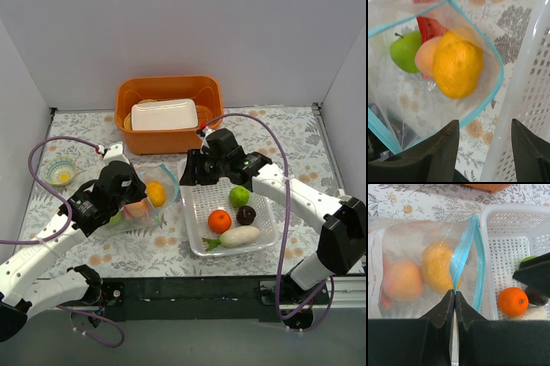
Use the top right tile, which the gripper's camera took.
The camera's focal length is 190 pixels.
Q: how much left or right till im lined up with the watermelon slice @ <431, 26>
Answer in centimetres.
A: left 9.3 centimetres
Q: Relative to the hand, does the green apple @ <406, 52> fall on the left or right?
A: left
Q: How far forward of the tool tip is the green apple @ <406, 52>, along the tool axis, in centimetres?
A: 19.8 centimetres
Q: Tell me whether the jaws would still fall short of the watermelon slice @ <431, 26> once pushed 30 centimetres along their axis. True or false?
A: false
